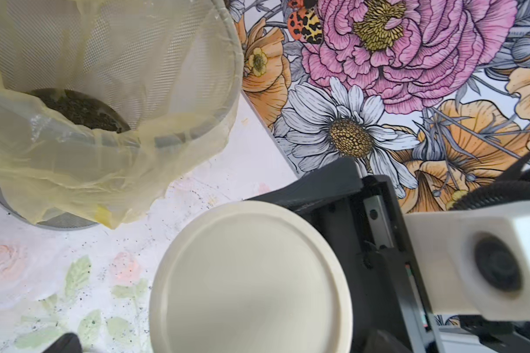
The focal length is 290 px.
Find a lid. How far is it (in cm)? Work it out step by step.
Location: (250, 300)
Edges: (150, 318), (351, 318)
Span in the image = 351 − 150 = 201 px
Real span ≈ 7.4 cm
Distance from the camera = focal length × real span ÷ span in the image = 290 × 7.4 ÷ 201 = 10.7 cm
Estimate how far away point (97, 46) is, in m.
0.401
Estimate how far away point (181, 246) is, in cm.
11.5
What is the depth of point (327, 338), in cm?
10.6
